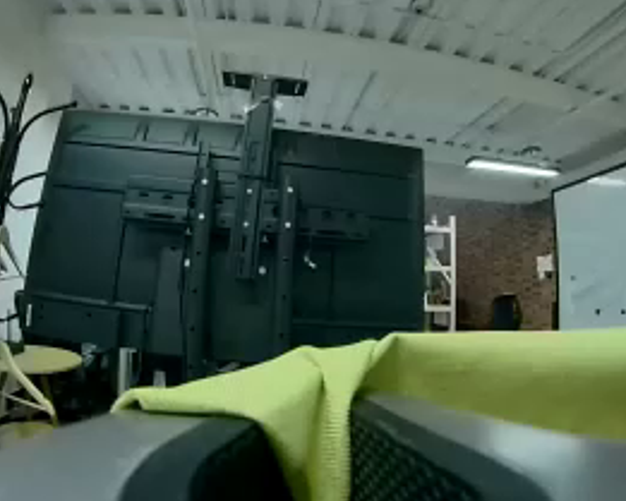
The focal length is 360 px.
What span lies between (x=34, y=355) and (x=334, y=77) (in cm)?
288.5

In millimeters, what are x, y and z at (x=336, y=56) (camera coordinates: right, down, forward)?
(167, -1318, 2249)

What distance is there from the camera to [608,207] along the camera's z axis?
1.327 metres

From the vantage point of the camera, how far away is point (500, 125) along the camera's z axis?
11.041 feet

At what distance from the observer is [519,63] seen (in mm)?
2356

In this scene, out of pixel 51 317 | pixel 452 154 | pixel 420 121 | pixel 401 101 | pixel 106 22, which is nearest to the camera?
pixel 51 317

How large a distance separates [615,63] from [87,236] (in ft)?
11.578

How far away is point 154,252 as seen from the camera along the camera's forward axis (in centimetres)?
95.8

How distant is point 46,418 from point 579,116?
4.831m

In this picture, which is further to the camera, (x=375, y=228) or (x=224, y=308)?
(x=375, y=228)

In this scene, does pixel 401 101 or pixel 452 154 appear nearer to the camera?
pixel 401 101

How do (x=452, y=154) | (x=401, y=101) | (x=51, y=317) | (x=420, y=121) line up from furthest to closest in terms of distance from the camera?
(x=452, y=154), (x=420, y=121), (x=401, y=101), (x=51, y=317)

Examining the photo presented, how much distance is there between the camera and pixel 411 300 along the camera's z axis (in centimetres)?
107.9

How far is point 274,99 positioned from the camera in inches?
38.47

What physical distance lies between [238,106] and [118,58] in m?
1.198

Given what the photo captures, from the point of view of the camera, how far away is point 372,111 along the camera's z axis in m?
3.365

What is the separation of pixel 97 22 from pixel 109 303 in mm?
2237

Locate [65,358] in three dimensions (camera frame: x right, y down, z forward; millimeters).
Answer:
(-1352, 620, 1751)

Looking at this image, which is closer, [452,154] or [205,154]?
[205,154]

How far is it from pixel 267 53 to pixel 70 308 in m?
2.046

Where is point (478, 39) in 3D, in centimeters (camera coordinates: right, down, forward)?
(116.7, -145.4, 215.3)

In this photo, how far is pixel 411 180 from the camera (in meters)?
1.129

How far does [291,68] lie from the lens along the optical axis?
2.690 m
